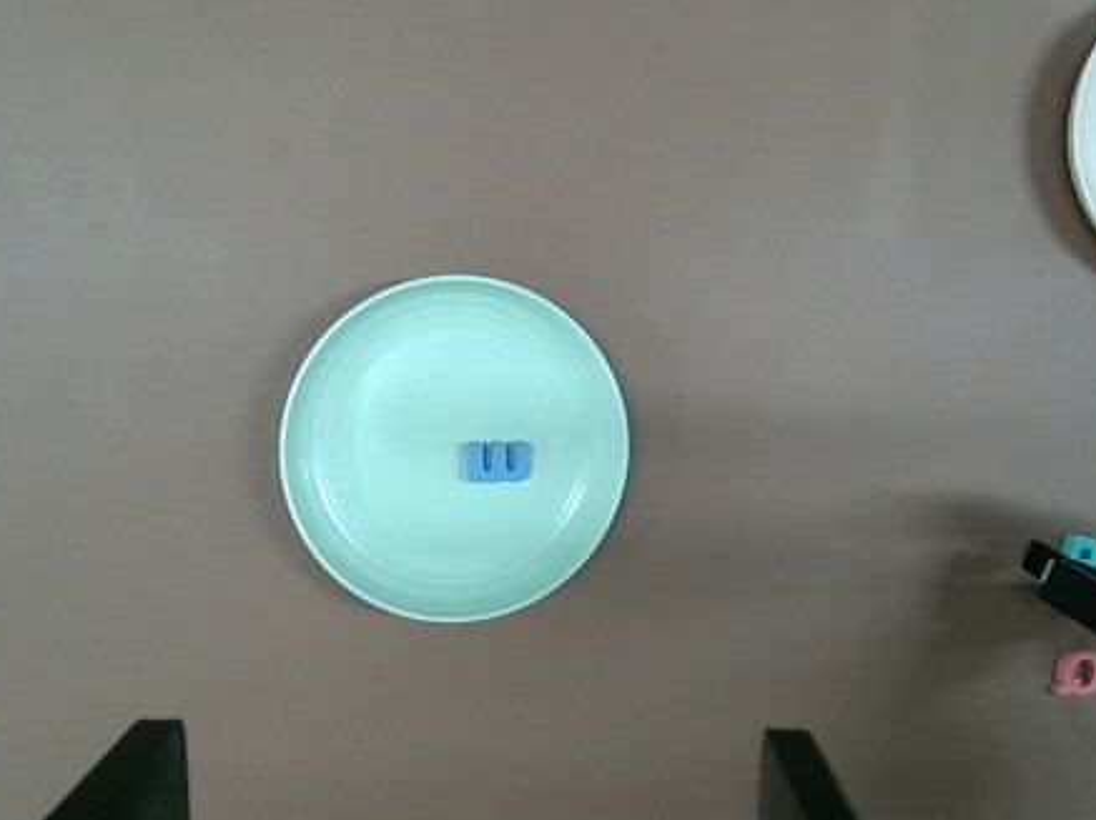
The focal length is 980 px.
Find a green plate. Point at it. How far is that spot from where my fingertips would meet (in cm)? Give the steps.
Where the fingertips would meet: at (475, 776), depth ≈ 16.4 cm
Green plate: at (352, 372), depth ≈ 55.3 cm
Forward = object depth − fingertip depth = 55.3 − 16.4 = 38.9 cm
Right of the fingertips ≈ -9.4 cm
Down from the fingertips ≈ -8.3 cm
Total distance = √(forward² + right² + down²) = √(38.9² + (-9.4)² + (-8.3)²) = 40.9 cm
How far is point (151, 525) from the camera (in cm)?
55.0
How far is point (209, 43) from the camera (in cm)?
53.6
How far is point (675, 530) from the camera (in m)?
0.610
